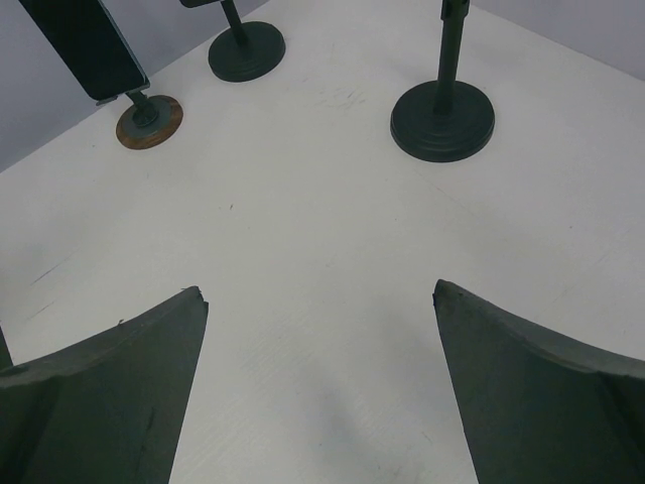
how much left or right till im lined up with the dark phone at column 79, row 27 left by 0.255 m
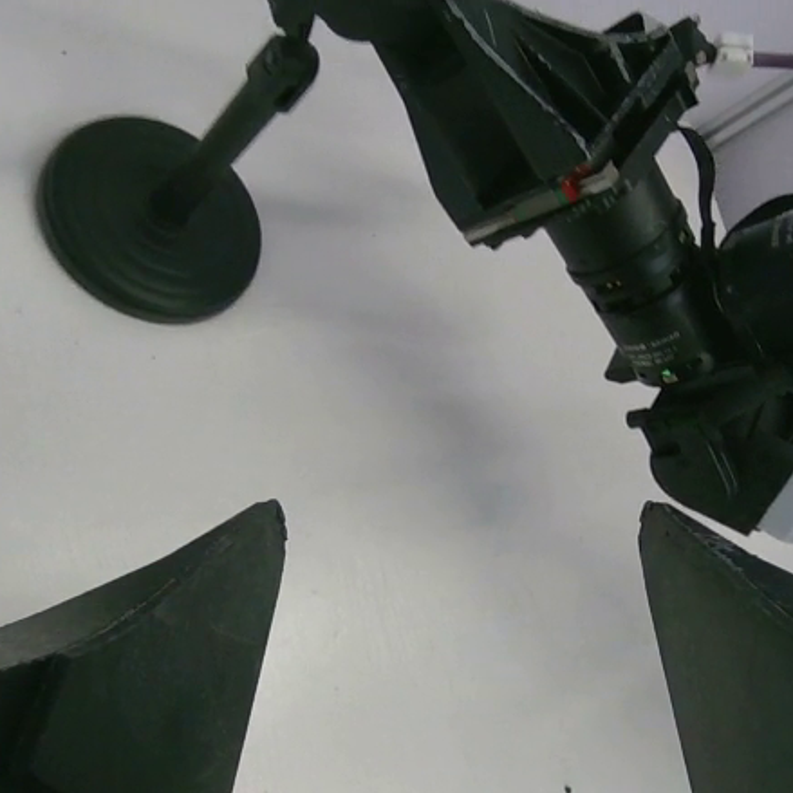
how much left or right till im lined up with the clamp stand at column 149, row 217 left by 0.163 m
